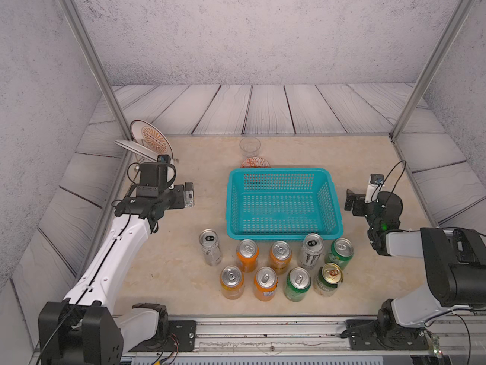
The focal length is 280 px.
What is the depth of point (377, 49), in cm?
97.3
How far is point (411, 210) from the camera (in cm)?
101.6
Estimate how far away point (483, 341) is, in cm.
73.8
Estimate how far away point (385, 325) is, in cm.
66.7
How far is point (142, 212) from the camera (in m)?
0.558
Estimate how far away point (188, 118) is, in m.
1.209
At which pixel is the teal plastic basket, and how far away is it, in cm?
(268, 204), 102.0 cm
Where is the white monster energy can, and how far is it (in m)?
(311, 252), 0.759 m
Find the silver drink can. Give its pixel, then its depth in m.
(210, 241), 0.780 m
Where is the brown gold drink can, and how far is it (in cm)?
(329, 276), 74.5 cm
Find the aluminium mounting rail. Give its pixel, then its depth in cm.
(313, 335), 75.8 cm
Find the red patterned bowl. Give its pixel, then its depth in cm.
(250, 162), 108.8 cm
